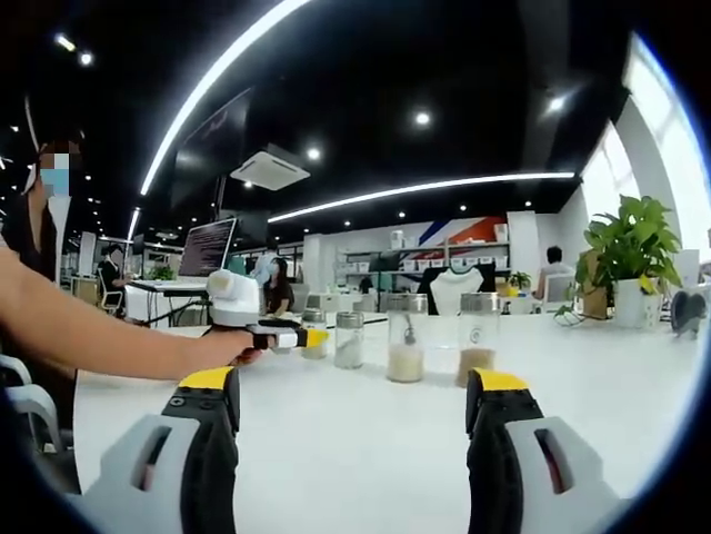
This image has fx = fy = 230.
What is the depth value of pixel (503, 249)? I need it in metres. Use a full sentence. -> The distance from the camera to pixel (503, 249) is 4.16 meters.
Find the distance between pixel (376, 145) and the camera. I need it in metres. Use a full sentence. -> The range from the camera to pixel (376, 145) is 3.07 meters.
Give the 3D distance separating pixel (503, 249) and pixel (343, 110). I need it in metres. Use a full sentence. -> distance from pixel (503, 249) to pixel (343, 110) is roughly 4.01 meters
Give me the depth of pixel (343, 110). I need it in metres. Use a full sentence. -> From where the picture was taken, pixel (343, 110) is about 2.37 meters away.
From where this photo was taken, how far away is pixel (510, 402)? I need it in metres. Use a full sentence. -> From where the picture was taken, pixel (510, 402) is about 0.07 meters away.
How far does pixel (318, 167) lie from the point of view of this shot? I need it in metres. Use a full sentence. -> In this image, the depth of pixel (318, 167) is roughly 3.66 meters.
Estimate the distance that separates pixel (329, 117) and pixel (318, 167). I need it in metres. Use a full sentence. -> The straight-line distance between pixel (329, 117) and pixel (318, 167) is 1.23 meters.
